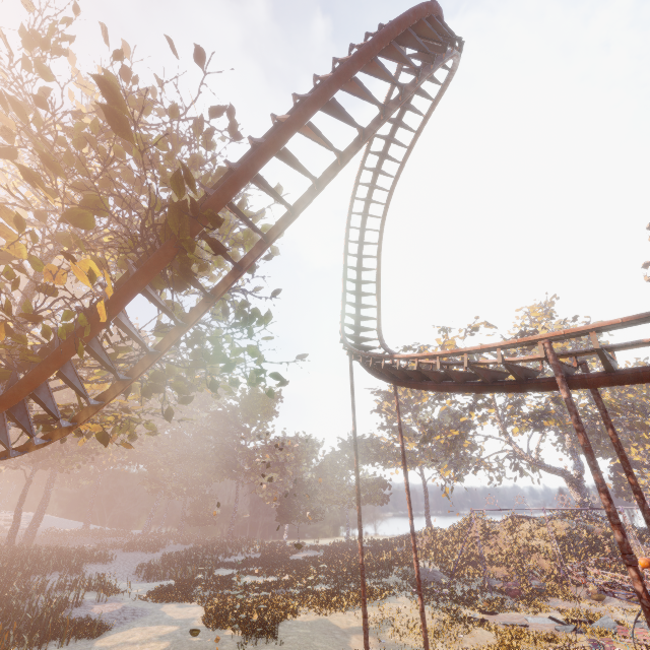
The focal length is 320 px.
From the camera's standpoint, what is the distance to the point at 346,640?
16.3 meters

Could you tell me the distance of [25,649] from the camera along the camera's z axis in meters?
14.0

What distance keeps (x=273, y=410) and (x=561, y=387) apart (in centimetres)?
6117

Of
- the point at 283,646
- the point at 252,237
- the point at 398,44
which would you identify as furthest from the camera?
the point at 283,646

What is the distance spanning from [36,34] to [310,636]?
25.1m

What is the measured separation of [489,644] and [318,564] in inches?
783

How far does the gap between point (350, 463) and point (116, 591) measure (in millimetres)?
46486

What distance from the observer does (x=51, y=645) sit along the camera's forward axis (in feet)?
49.7

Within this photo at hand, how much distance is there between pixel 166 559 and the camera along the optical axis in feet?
127

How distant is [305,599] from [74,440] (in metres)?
35.5

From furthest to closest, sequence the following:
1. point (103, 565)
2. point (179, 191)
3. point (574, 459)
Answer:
point (574, 459)
point (103, 565)
point (179, 191)

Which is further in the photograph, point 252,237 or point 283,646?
point 283,646

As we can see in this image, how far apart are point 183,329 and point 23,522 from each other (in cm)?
9950

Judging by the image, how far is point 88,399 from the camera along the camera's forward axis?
748 cm

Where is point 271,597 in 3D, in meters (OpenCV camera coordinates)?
(-3.64, 18.62, 22.19)

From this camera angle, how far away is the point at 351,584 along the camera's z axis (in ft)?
85.5

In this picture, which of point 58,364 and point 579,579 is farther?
point 579,579

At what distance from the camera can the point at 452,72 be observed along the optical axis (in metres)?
12.8

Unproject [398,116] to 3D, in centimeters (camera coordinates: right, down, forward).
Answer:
(375, -1062, 1653)

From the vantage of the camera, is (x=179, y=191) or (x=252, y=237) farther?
(x=252, y=237)

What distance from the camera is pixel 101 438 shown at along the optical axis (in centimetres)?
1202

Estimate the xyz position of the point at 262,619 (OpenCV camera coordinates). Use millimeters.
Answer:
(-3318, 15620, 17266)

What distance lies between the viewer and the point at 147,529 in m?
66.6
